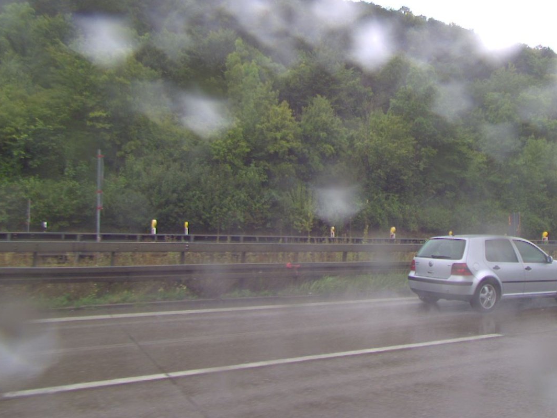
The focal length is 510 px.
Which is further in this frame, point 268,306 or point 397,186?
point 397,186

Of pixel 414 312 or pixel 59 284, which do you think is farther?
pixel 59 284

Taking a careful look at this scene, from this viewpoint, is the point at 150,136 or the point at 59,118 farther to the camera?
the point at 150,136

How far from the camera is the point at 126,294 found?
31.8 ft

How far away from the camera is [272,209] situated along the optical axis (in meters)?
38.1

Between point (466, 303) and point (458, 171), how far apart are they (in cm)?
4131

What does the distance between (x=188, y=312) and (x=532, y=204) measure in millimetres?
52871

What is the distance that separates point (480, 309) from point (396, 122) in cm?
3882

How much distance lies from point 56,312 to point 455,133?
45.6 meters

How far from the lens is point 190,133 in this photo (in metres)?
42.1

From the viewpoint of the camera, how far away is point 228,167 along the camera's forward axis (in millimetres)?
37621

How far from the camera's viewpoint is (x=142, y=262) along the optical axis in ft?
33.1

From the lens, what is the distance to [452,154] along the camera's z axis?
160 ft

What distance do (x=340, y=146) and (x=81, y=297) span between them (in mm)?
36326

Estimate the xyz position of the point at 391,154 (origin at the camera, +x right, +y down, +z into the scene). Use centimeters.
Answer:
(999, -456, 4458)

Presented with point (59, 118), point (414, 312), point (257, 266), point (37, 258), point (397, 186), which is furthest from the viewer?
point (397, 186)

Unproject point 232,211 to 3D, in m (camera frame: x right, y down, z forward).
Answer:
(-3.12, 0.15, 36.48)

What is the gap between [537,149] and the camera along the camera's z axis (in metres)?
56.5

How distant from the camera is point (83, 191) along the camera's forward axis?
32493 millimetres

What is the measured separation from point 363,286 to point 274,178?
107ft

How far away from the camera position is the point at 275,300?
9.20 m

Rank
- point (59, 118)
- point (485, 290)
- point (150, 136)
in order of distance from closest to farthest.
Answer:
point (485, 290) → point (59, 118) → point (150, 136)

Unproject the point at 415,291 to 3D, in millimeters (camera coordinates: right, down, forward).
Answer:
(2349, 1357, 8597)
